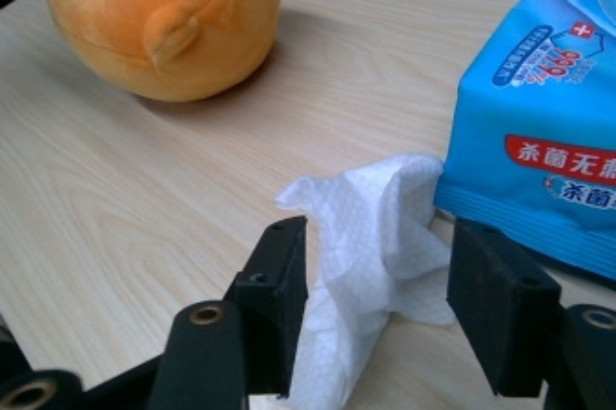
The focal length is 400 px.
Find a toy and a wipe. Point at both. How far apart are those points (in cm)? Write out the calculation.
Toy: at (175, 50), depth ≈ 20.8 cm
Wipe: at (381, 276), depth ≈ 12.9 cm
Gap in the image plane ≈ 14.7 cm
Depth gap = 20.8 − 12.9 = 7.9 cm
Total distance = √(gap in the image plane² + depth gap²) = √(14.7² + 7.9²) = 16.7 cm
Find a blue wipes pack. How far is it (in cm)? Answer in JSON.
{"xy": [585, 166], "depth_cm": 11.7}
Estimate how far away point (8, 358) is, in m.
0.289
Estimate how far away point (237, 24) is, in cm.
22.1
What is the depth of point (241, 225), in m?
0.203
